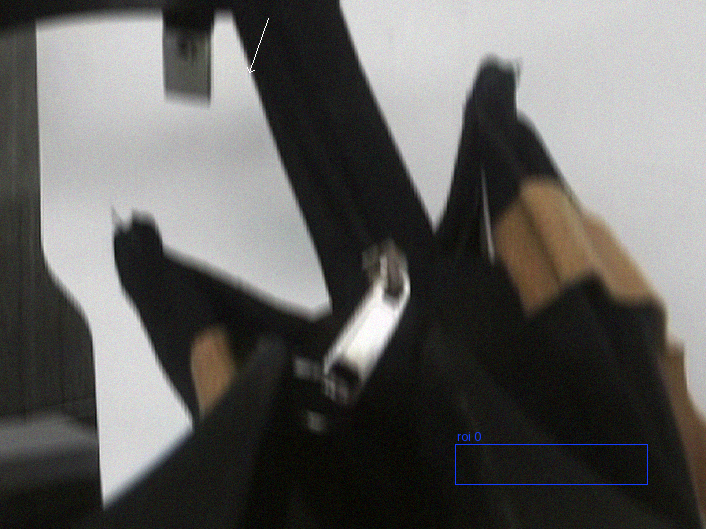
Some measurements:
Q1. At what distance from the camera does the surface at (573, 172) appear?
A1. About 351 mm

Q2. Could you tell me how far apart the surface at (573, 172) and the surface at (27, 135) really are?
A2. About 1098 mm

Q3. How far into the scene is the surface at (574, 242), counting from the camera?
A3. About 104 mm

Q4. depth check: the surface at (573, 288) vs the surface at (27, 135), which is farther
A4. The surface at (27, 135)

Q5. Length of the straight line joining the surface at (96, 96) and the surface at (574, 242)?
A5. About 360 mm

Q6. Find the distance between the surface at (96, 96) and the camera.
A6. About 397 mm

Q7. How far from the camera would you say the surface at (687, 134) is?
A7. About 353 mm

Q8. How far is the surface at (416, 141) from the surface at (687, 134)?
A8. About 143 mm

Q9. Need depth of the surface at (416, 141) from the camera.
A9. About 364 mm

